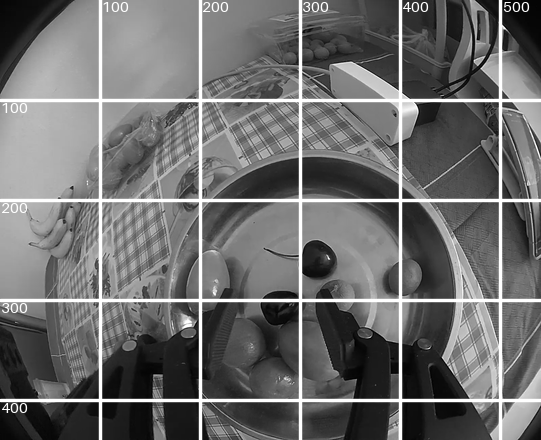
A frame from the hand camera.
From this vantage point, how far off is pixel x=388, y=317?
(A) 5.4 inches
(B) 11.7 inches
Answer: A
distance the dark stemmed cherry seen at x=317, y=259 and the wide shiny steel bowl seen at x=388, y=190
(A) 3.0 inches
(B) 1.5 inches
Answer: A
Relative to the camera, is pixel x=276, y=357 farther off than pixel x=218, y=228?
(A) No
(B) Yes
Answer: A
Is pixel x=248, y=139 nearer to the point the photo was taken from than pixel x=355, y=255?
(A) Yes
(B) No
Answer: B
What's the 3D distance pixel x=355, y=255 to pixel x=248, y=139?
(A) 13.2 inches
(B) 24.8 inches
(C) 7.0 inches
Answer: C
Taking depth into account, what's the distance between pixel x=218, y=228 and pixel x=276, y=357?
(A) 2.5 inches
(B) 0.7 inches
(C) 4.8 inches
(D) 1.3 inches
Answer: C
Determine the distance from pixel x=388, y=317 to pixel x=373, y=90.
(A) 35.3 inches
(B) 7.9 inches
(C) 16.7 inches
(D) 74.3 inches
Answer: B
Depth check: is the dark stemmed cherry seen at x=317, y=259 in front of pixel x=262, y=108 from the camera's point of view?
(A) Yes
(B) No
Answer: A
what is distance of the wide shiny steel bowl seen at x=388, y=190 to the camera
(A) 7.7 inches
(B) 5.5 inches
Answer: B
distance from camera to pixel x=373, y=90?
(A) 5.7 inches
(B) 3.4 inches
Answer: A
